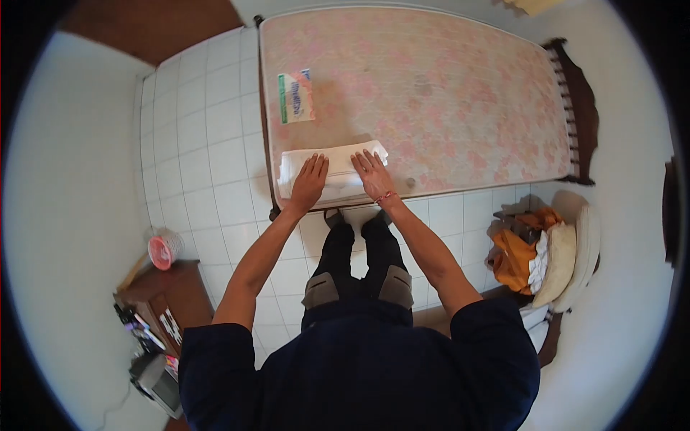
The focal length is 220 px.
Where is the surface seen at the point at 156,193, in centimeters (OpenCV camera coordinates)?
(-158.8, -17.2, 139.6)

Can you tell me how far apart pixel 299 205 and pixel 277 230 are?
0.332ft

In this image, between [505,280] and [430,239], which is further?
[505,280]

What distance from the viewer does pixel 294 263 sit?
59.15 inches

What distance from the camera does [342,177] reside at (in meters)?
0.622

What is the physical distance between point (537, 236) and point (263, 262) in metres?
1.561

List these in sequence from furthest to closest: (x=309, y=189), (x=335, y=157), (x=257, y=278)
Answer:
(x=335, y=157), (x=309, y=189), (x=257, y=278)

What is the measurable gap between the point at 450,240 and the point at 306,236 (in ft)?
3.463

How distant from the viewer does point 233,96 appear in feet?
4.134

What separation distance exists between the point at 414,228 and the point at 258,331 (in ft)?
5.876

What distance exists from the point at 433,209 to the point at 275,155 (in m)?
1.126

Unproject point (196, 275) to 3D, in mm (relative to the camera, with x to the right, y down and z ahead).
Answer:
(-1216, 517, 1502)

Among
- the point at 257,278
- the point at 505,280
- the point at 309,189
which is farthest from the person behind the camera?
the point at 505,280

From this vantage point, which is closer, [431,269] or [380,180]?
[431,269]

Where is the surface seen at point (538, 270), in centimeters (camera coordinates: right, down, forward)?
(130.8, 38.4, 99.8)

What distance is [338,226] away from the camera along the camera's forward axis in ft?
4.358

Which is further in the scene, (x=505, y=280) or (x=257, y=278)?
(x=505, y=280)

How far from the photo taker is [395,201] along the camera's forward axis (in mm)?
572

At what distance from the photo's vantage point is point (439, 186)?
3.023 ft

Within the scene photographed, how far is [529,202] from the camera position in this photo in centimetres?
147.3

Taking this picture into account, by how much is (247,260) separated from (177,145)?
1.514 m

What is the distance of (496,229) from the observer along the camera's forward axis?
1394 millimetres

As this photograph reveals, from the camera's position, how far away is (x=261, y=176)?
4.575 feet
